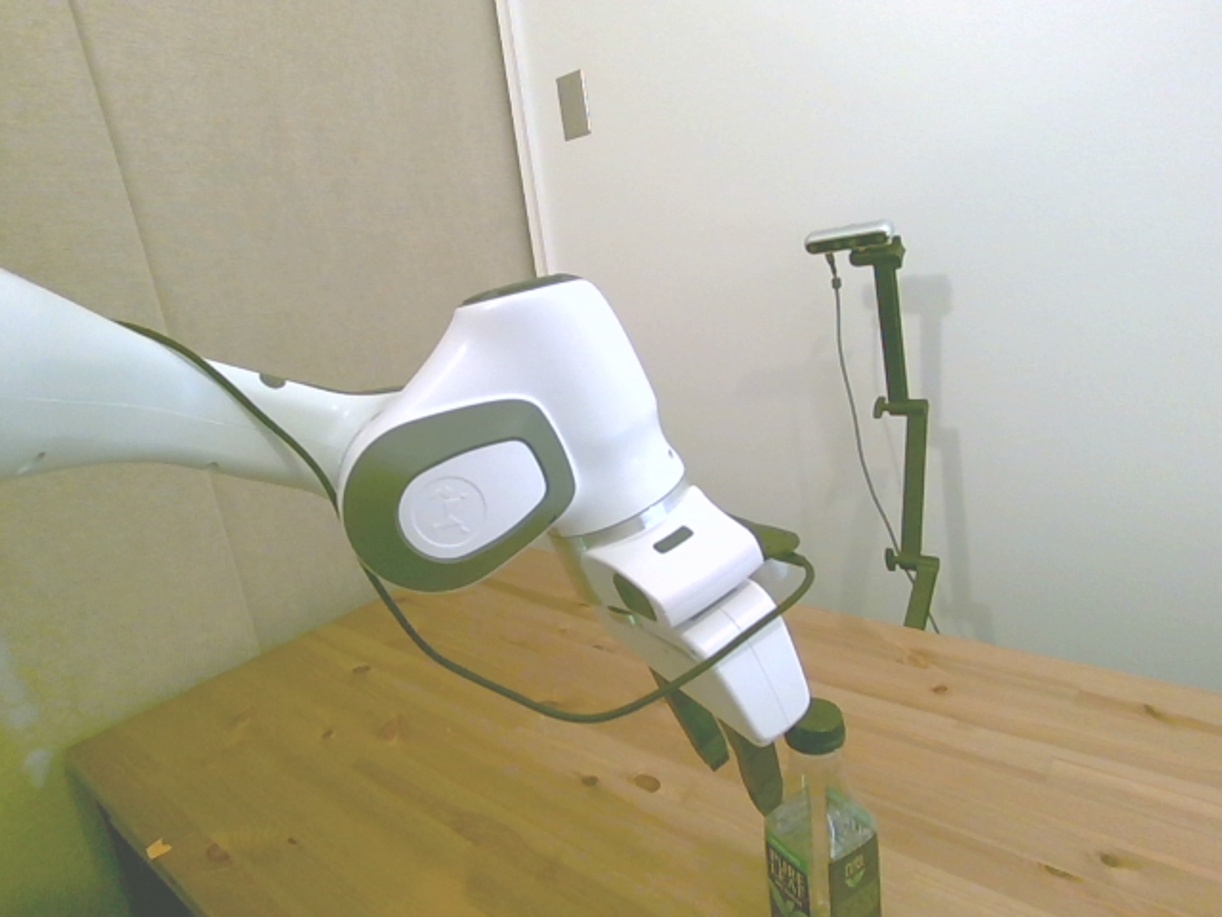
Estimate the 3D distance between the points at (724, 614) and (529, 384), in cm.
14.7
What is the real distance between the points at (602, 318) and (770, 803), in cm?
30.7
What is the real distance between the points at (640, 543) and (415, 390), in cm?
13.7
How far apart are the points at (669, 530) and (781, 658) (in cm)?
8.4
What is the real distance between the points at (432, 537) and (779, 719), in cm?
19.0
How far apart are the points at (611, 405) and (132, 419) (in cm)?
24.3
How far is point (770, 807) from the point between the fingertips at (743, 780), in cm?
3.7
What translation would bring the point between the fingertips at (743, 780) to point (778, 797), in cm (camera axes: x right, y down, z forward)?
1.5, -0.4, -3.4
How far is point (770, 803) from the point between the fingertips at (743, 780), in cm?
3.8
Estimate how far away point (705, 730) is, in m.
0.504
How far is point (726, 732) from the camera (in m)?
0.430
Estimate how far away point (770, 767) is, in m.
0.441
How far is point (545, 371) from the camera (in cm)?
36.2
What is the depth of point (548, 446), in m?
0.355
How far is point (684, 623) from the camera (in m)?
0.356
